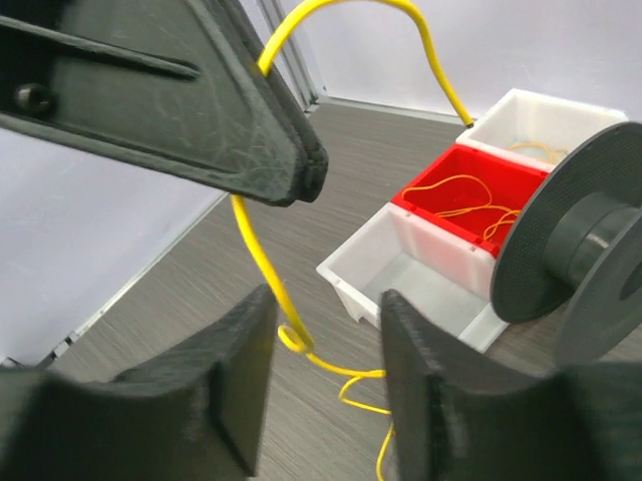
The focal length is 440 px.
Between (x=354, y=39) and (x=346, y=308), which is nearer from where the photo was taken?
(x=346, y=308)

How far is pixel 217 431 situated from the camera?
2.81 inches

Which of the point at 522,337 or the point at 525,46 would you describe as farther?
the point at 525,46

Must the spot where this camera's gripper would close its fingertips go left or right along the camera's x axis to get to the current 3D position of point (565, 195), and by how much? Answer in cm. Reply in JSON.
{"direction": "right", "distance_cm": 18.6}

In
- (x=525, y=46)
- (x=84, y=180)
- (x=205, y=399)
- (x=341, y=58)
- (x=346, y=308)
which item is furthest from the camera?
(x=341, y=58)

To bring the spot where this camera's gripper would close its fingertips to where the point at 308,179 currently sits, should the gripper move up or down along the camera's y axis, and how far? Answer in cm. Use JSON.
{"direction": "up", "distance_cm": 3.3}

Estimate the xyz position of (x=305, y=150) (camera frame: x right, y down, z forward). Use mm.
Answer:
(-3, -20, 96)

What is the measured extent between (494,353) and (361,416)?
0.149 metres

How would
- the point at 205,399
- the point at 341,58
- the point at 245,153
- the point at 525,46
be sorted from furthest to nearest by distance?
1. the point at 341,58
2. the point at 525,46
3. the point at 245,153
4. the point at 205,399

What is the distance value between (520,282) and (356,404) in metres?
0.208

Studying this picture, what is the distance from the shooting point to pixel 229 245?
27.23 inches

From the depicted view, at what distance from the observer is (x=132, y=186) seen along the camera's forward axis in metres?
0.744

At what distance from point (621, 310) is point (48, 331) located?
2.623 feet

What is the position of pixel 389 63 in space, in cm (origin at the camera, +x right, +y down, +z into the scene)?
(11.8, -30.3, 74.0)

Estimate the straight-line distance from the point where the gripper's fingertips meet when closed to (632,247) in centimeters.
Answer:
24.3

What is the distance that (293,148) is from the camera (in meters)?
0.093

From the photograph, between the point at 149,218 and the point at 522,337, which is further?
the point at 149,218

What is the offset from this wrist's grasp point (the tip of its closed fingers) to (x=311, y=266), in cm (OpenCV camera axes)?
(-1.5, 1.5, 45.0)

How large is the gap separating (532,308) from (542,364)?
60mm

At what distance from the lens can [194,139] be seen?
0.101m

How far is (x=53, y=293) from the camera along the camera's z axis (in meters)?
0.712

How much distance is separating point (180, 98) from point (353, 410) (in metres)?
0.408

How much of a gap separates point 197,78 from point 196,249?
2.109 feet

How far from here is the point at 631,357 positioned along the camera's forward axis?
1.259ft

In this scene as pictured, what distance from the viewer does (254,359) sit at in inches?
4.15

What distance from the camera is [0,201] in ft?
2.034

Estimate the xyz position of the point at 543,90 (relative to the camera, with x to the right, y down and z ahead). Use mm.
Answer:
(308, -208, 590)
